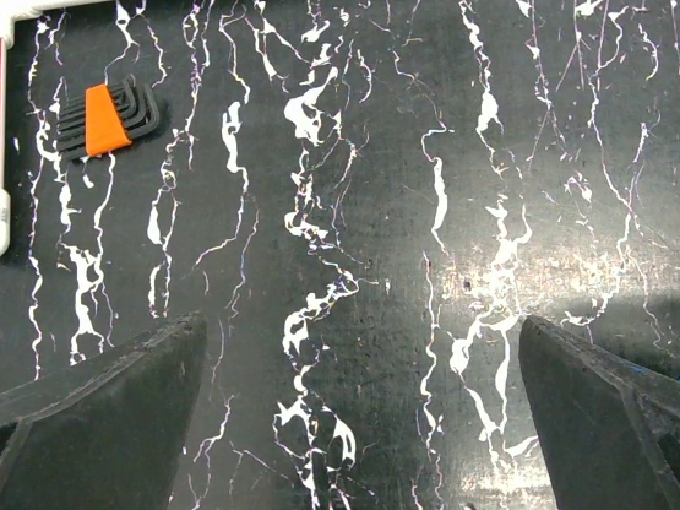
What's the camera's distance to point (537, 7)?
Point (537, 7) sits about 35.8 centimeters away.
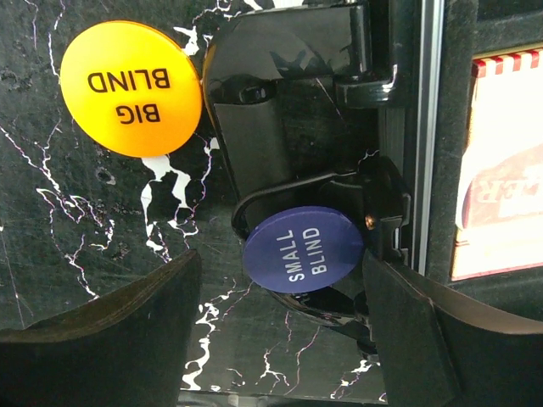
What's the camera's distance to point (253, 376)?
Point (253, 376) sits about 24.5 centimeters away.
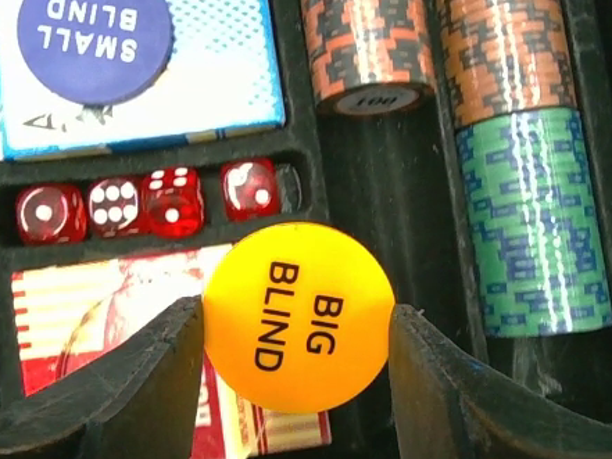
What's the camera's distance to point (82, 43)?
Point (82, 43) sits about 18.7 centimeters away.
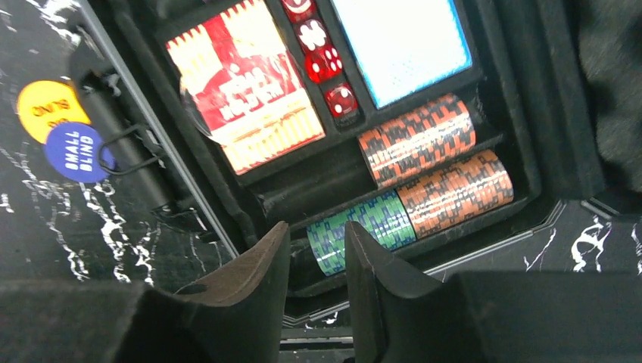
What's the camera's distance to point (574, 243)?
Point (574, 243) sits about 27.3 centimeters away.
